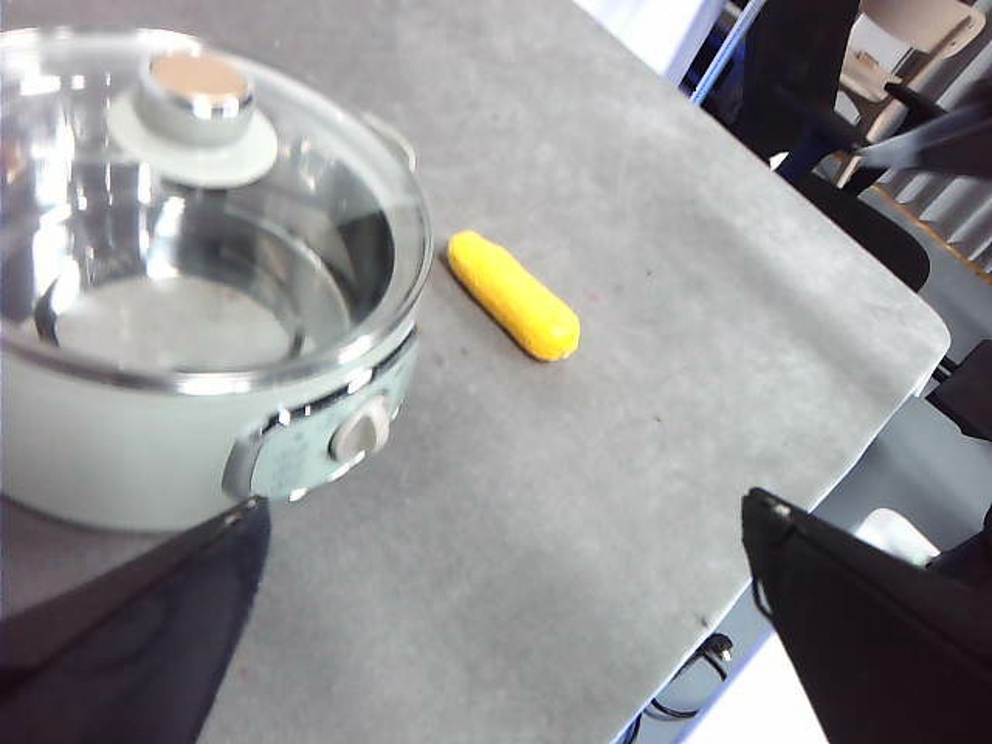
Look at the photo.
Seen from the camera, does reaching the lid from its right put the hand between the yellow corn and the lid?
yes
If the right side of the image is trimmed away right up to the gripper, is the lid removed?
no
